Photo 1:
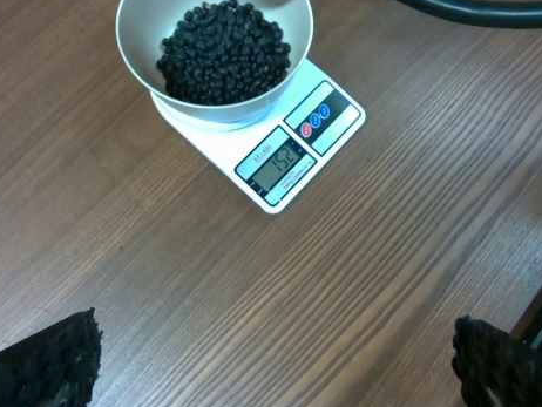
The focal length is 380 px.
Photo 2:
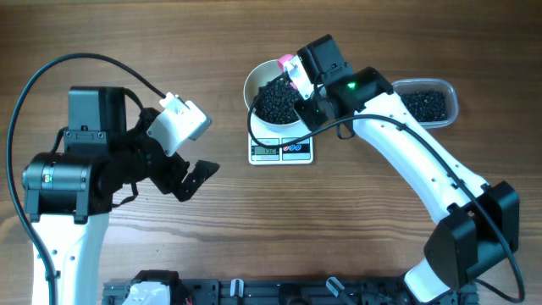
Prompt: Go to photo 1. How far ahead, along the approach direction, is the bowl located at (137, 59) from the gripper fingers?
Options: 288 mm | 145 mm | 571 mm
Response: 288 mm

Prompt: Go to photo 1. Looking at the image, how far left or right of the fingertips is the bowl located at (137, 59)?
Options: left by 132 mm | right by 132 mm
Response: left by 132 mm

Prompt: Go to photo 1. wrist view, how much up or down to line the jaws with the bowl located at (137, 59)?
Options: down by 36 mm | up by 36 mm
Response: up by 36 mm

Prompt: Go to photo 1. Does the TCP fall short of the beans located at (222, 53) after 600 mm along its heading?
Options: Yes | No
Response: No

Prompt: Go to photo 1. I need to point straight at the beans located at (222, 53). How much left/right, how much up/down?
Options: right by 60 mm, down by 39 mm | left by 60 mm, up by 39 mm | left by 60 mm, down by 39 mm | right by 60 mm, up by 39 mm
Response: left by 60 mm, up by 39 mm

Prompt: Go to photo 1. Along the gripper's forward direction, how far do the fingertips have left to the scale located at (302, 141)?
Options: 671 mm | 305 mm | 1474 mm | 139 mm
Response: 305 mm

